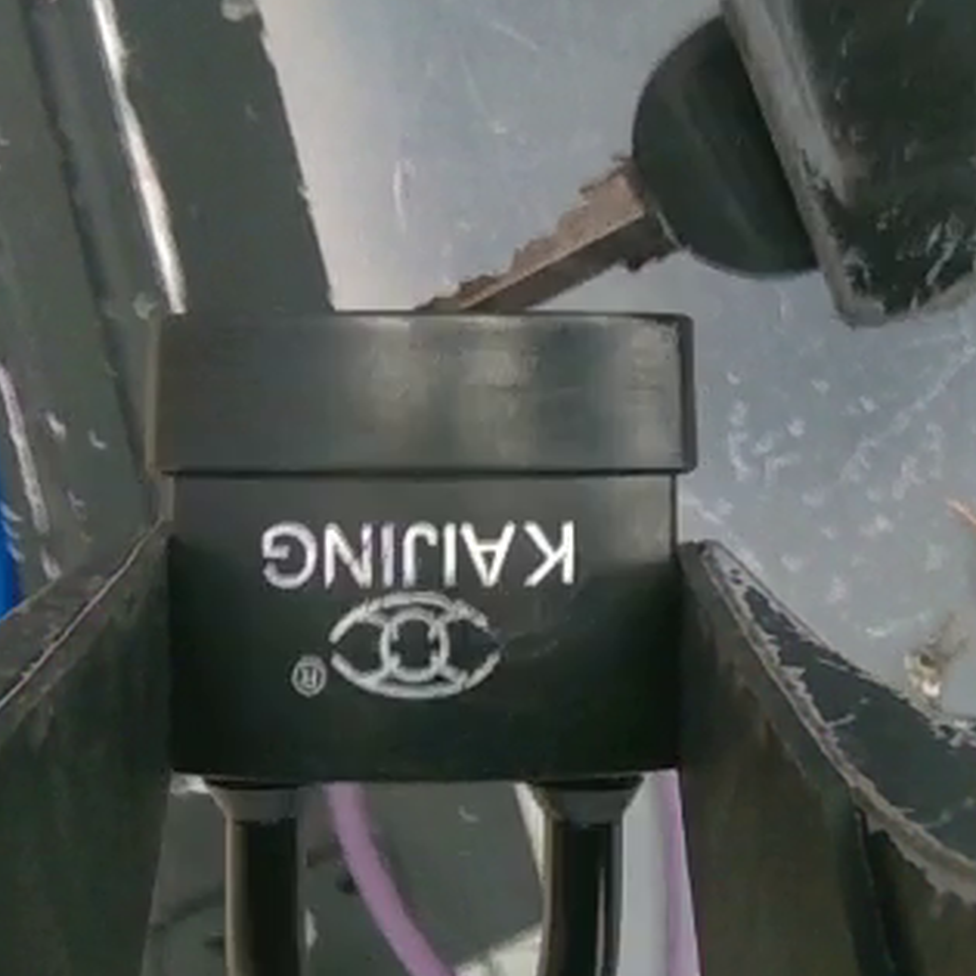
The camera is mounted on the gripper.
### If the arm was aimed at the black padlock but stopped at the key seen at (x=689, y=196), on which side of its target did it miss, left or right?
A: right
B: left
A

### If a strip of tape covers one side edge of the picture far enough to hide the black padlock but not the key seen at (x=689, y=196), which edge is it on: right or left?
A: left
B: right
A

